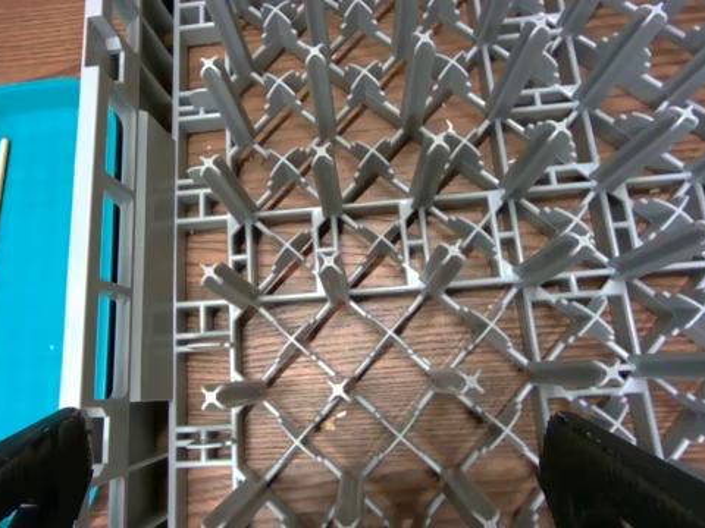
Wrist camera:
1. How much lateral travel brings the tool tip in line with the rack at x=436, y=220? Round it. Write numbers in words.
Seven centimetres right
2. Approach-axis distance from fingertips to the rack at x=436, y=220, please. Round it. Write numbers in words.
Twenty centimetres
